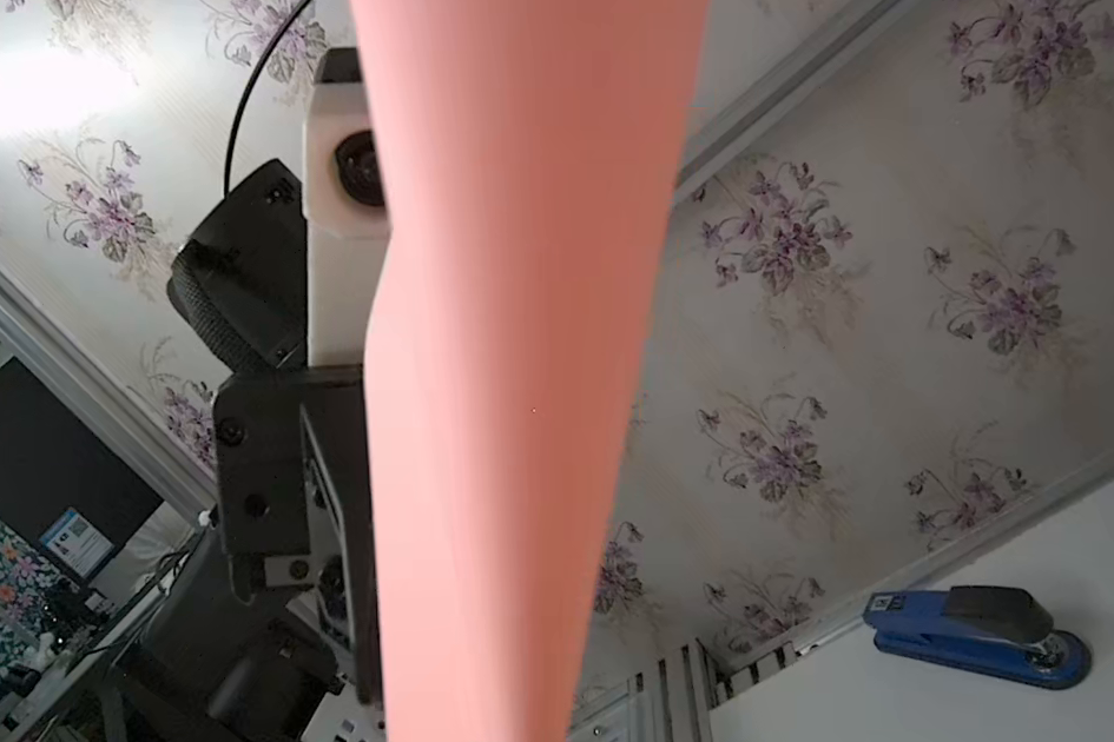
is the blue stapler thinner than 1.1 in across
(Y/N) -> N.
